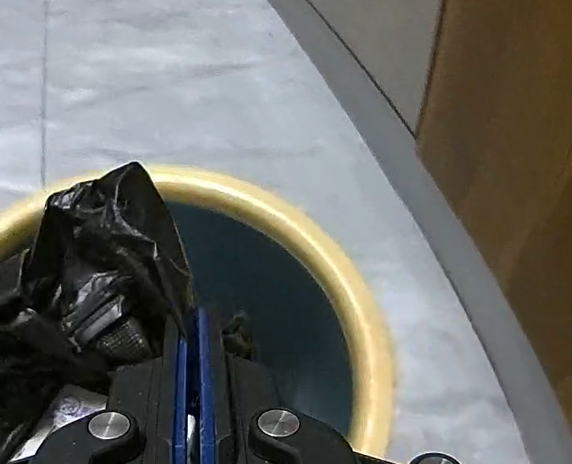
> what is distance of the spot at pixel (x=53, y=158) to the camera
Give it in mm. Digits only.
671
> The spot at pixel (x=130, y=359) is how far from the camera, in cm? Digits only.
12.8
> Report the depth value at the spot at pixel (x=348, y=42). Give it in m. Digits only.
0.629
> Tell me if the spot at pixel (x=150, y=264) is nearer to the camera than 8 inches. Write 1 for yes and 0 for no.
1
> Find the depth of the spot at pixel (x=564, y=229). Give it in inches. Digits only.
13.4
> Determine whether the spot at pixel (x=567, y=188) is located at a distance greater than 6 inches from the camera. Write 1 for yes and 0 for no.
1
